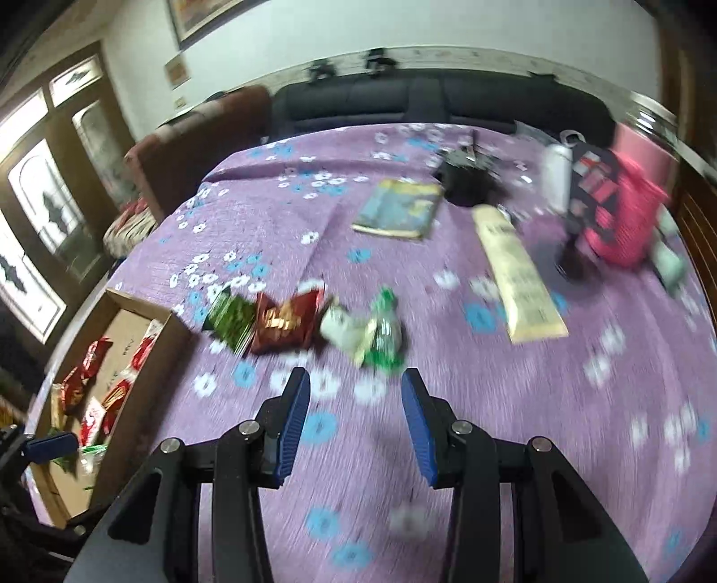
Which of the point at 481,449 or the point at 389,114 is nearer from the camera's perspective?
the point at 481,449

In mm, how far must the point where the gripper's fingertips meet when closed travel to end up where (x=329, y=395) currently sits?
60

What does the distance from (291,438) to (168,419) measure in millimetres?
182

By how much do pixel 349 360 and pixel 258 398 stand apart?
7.4cm

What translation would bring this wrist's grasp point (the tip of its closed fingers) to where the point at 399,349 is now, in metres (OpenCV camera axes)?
(0.029, -0.004, 0.060)

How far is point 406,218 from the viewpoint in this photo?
27.8cm

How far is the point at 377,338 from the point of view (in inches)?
7.17

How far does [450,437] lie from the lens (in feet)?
0.236

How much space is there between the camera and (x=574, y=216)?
16.4cm

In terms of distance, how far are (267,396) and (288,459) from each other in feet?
0.401

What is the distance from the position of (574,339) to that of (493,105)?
1146 mm

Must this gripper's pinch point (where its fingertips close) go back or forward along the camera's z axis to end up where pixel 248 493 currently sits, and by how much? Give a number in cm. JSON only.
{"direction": "back", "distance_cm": 7.9}

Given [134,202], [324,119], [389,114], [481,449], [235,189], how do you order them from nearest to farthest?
1. [481,449]
2. [235,189]
3. [389,114]
4. [324,119]
5. [134,202]

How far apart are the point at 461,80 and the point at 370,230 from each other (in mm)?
1129

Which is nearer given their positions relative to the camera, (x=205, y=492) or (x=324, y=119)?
(x=205, y=492)

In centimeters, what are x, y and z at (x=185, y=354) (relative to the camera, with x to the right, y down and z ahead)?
(-16.0, 4.9, 22.2)

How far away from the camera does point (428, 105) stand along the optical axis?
934 millimetres

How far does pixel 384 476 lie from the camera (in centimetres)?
13.9

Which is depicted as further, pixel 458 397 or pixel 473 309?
pixel 473 309

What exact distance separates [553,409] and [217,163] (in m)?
1.628

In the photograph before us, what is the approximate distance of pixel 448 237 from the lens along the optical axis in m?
0.255

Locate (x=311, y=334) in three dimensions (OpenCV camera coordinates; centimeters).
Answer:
(-3.2, 2.3, 19.5)

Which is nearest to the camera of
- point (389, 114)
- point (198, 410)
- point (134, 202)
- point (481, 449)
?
point (481, 449)

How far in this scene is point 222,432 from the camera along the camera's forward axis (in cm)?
17.1

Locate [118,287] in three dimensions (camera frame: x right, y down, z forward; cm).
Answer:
(-37.7, -2.5, 31.7)

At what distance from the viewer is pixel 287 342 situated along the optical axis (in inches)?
8.35

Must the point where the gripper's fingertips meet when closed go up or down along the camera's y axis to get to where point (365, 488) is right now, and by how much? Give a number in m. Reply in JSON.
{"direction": "down", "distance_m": 0.073}
